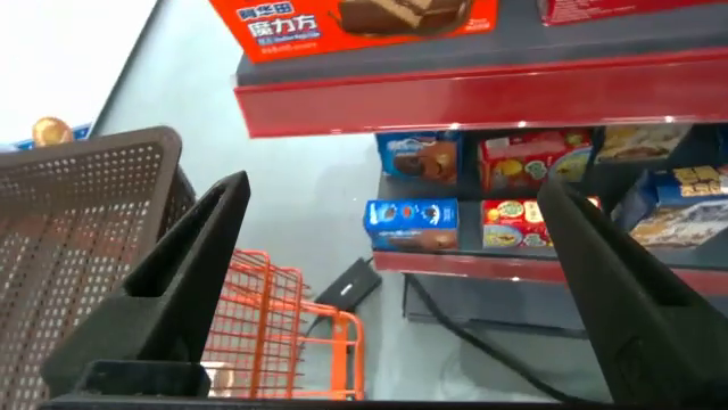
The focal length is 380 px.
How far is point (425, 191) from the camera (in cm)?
62.5
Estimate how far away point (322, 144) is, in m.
1.304
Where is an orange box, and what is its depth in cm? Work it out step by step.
Pixel: (287, 29)
Edges: (231, 31), (488, 31)
Size in the image = 488 - 231 = 257 px
True size ≈ 16.9 cm
Distance from the camera = focal length · true size / size in the image = 380 · 16.9 / 257 = 25.0 cm
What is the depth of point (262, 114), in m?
0.285
